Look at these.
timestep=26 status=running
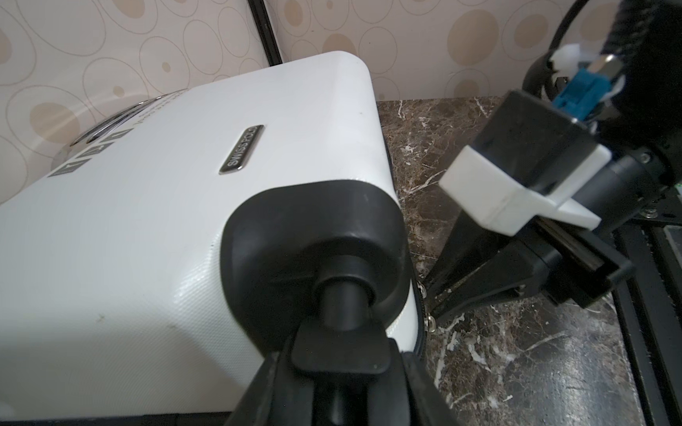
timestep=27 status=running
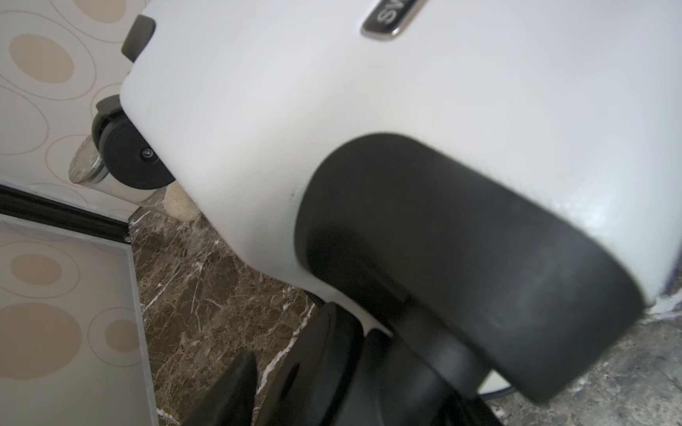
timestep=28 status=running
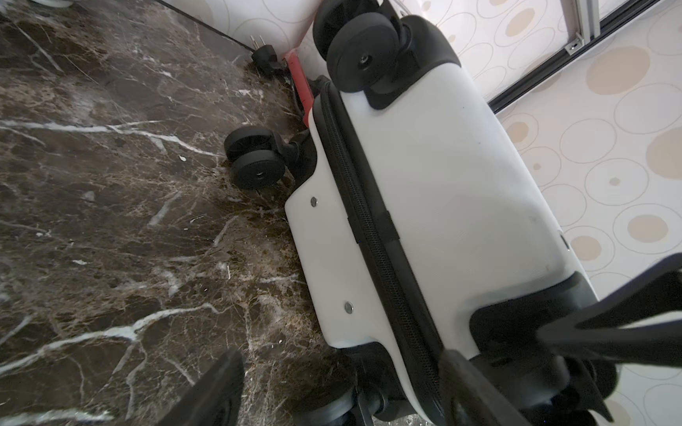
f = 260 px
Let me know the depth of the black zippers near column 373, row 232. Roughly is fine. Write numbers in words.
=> Twenty-two centimetres
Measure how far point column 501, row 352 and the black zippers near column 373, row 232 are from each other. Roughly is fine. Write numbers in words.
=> Eleven centimetres
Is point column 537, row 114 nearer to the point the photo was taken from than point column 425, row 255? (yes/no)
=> No
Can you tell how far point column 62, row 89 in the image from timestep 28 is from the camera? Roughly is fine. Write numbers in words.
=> Twenty-two centimetres
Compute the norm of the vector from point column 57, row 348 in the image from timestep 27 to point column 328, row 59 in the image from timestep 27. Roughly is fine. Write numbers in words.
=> Fifty-three centimetres
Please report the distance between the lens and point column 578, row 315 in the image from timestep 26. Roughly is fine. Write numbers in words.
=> Twenty-seven centimetres
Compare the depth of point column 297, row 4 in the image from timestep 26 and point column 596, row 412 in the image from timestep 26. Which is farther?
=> Point column 297, row 4 in the image from timestep 26
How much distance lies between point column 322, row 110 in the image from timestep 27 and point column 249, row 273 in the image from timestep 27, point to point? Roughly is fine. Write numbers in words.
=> Thirty-two centimetres
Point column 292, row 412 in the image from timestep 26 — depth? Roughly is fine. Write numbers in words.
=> Seven centimetres
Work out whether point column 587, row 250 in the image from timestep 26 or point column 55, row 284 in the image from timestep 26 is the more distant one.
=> Point column 587, row 250 in the image from timestep 26
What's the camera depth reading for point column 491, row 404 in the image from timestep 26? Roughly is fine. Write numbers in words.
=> Twenty-three centimetres
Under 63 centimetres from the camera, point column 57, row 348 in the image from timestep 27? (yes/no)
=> Yes
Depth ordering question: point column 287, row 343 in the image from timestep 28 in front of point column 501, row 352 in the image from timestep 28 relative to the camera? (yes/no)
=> No
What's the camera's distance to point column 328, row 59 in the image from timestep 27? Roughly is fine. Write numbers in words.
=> Nine centimetres
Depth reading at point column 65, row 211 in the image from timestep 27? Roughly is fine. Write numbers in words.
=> Forty-seven centimetres
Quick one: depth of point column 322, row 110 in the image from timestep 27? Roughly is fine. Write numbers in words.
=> Eight centimetres
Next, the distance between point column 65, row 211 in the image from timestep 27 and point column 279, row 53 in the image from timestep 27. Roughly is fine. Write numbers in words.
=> Sixty centimetres
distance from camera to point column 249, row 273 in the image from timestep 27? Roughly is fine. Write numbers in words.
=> Thirty-six centimetres
